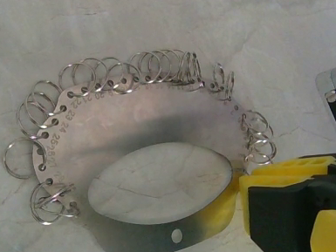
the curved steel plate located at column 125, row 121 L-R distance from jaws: left: 8 millimeters
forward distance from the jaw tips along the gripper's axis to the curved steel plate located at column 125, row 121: 130 millimeters
